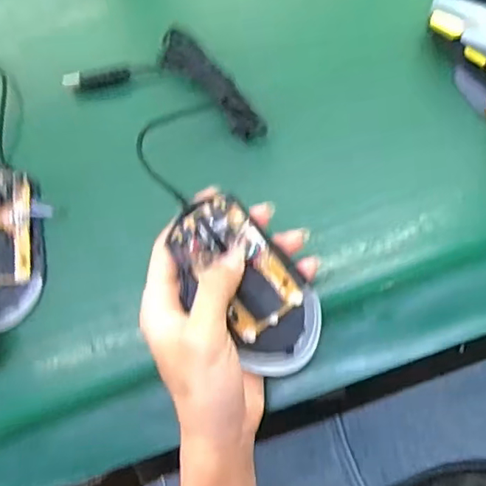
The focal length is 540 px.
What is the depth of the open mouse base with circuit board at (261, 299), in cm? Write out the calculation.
Endpoints: (177, 216), (311, 359)
Real span: about 11.6 cm
Span in pixels = sqrt((311 - 177)^2 + (359 - 216)^2) = 196 px
Distance from the camera = focal length * real span / span in pixels = 540 * 11.6 / 196 = 32.0 cm
